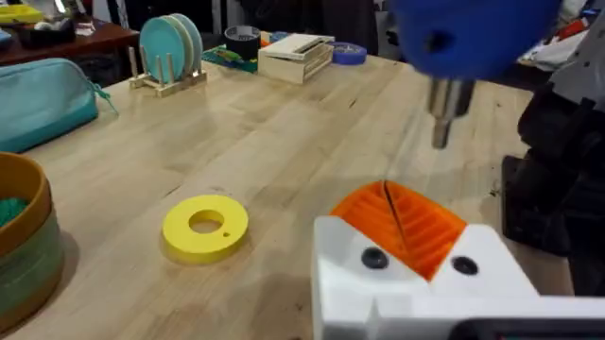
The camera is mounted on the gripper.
which is deeper the teal pouch located at 43,99 or point 219,51
I'd go with point 219,51.
Is point 31,299 farther from the camera than point 586,216, or is it the other way around?
Point 586,216 is deeper.
Is point 414,106 more remote from the camera than point 92,46? (Y/N)
N
Say which is more distant from the camera: point 399,79 or point 285,96.
Looks like point 399,79.
distance point 219,51 and point 399,79
16.9 inches
Between point 586,216 and point 31,299, what's the distance?
It comes to 22.6 inches.
